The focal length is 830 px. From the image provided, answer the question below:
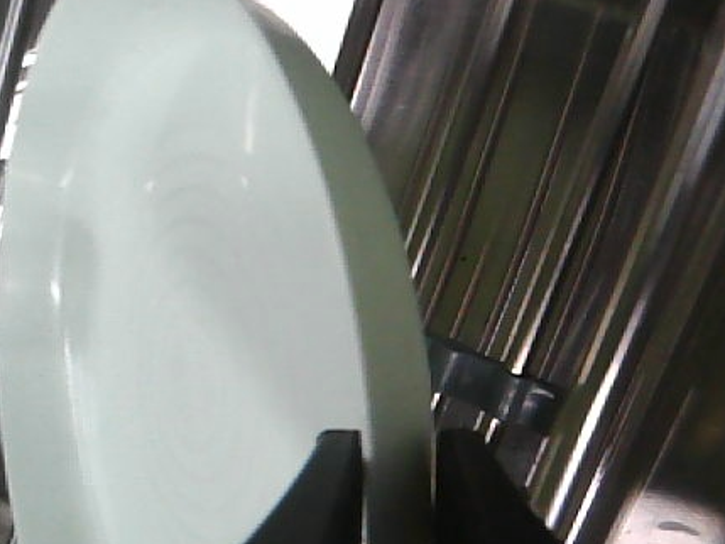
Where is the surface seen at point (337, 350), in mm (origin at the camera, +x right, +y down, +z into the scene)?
(-4, 13, 142)

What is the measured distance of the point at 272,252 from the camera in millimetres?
165

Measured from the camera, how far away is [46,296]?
24.5 cm

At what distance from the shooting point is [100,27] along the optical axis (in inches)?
7.20

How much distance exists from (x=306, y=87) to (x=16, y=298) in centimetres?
15.5

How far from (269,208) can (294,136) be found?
1.18 inches

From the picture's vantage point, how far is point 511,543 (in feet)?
0.277

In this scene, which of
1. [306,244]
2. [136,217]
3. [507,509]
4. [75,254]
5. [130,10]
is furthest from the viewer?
[75,254]

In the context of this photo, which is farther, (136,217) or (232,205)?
(136,217)

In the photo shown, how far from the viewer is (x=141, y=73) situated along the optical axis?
0.191 meters

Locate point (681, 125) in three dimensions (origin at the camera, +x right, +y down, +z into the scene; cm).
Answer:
(7.1, -3.3, 18.3)

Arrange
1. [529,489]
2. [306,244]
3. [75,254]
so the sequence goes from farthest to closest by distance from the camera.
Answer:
1. [75,254]
2. [529,489]
3. [306,244]

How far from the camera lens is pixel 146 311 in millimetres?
220

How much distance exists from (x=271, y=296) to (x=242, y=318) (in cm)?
1.7

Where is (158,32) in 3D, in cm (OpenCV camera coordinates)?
(-4.2, -5.0, 17.8)

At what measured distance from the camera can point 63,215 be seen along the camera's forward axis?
0.235m

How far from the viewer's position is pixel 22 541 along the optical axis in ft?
0.756

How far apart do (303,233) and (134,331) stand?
0.314 ft

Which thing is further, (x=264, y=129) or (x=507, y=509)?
(x=264, y=129)

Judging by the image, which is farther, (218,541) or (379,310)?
(218,541)

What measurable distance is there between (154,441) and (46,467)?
4.2cm

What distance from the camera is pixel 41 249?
0.239 meters
